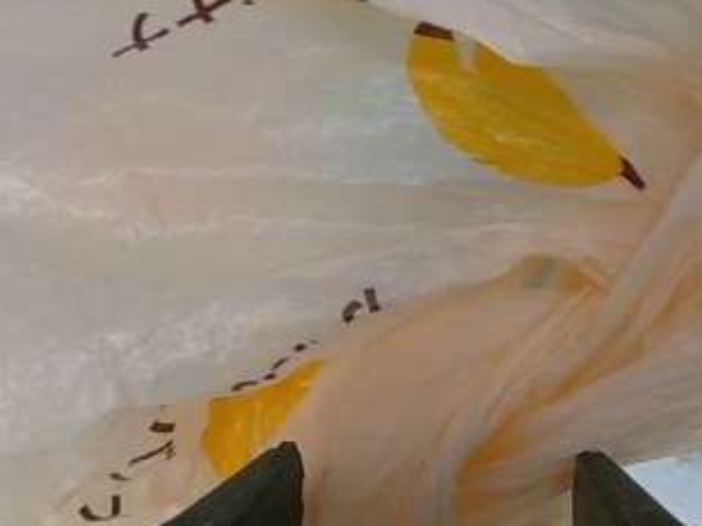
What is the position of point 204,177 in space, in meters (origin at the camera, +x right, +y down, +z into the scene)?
(-0.023, -0.014, 0.153)

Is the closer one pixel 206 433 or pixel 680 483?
pixel 206 433

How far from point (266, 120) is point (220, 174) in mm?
12

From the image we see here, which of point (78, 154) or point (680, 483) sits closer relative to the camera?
point (78, 154)

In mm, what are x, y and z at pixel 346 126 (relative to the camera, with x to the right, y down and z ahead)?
(0, -22, 150)

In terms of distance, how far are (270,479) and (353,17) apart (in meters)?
0.08

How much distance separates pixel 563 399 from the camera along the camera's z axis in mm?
139

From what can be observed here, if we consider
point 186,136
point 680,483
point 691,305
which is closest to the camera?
point 691,305

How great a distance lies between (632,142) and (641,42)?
18mm

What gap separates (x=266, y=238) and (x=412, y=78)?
3.5 cm

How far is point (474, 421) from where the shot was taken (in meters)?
0.14

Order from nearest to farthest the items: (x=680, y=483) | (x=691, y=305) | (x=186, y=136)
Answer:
(x=691, y=305)
(x=186, y=136)
(x=680, y=483)

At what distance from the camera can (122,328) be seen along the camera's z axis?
0.15 m

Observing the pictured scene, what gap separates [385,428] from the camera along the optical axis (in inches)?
5.73

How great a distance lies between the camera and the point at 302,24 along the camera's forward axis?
157 mm

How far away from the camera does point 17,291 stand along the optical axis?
157mm

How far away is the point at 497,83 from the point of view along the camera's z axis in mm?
145

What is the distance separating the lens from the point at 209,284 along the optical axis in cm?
14.9

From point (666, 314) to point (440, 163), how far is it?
0.04 m

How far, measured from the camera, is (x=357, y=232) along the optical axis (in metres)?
0.15

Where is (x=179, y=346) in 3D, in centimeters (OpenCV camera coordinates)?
(-2.7, 1.4, 14.7)

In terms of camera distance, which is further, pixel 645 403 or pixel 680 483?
pixel 680 483

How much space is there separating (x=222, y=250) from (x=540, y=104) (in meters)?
0.06
